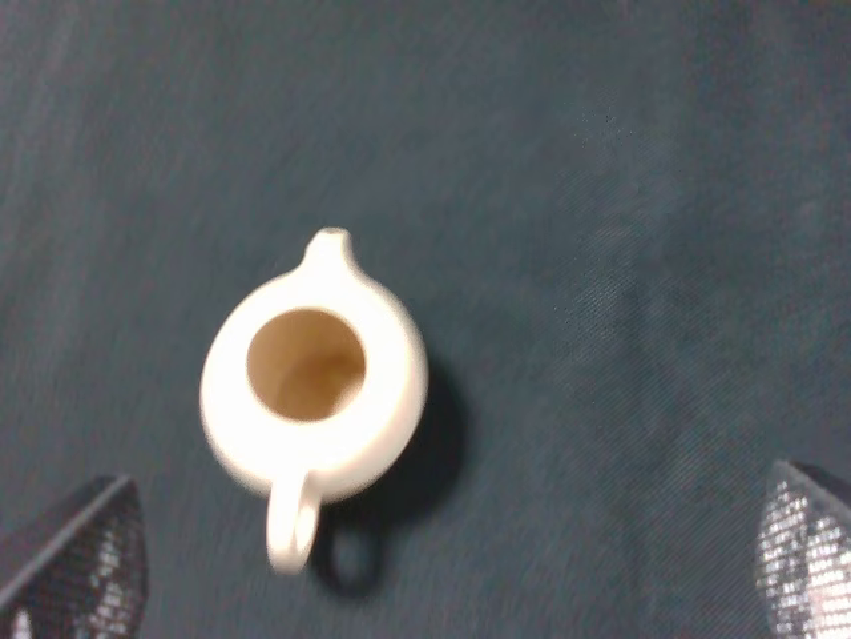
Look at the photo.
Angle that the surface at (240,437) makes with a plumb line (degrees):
66 degrees
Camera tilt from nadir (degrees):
20 degrees
